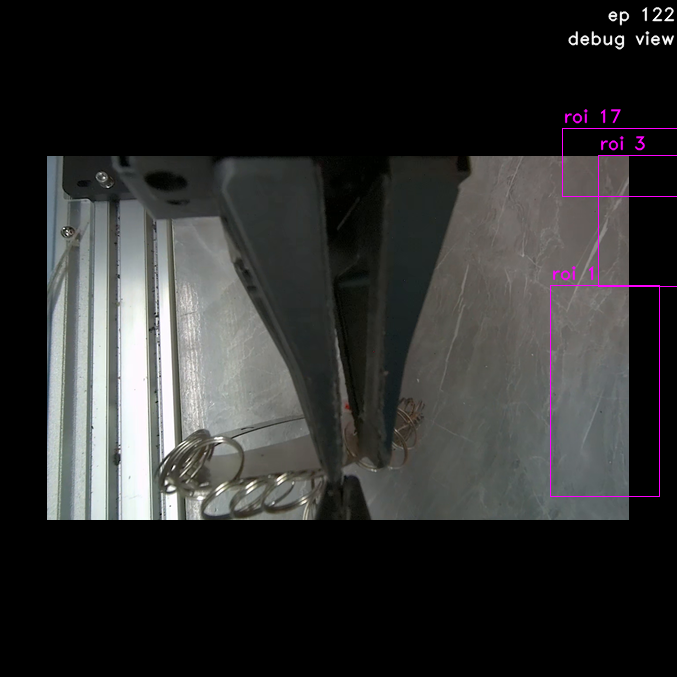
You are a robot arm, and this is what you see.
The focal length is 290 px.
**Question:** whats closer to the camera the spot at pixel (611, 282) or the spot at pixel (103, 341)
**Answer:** The spot at pixel (103, 341)

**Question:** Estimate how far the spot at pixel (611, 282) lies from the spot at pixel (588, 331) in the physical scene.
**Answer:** About 0.068 meters

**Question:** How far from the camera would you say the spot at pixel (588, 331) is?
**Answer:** About 0.304 meters

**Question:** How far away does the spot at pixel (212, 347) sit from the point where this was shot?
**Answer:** About 0.251 meters

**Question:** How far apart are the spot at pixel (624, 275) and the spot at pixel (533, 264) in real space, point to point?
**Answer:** About 0.114 meters

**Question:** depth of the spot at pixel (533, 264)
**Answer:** About 0.309 meters

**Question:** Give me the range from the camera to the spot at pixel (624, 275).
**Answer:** About 0.323 meters

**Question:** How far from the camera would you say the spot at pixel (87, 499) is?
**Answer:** About 0.221 meters

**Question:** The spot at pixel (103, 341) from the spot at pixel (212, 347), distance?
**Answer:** About 0.085 meters

